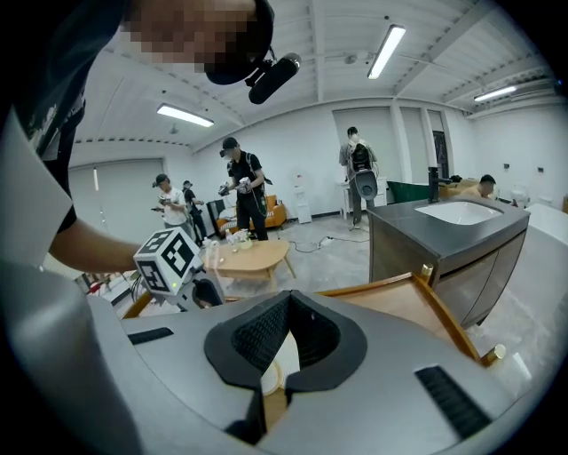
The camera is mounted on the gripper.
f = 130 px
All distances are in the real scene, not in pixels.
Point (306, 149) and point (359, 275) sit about 2.73 m from each other.
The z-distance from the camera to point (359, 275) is 1.18 m.
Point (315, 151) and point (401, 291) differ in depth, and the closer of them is point (401, 291).
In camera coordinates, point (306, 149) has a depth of 2.76 m.
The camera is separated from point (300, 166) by 2.92 m.
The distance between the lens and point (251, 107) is 2.27 m.
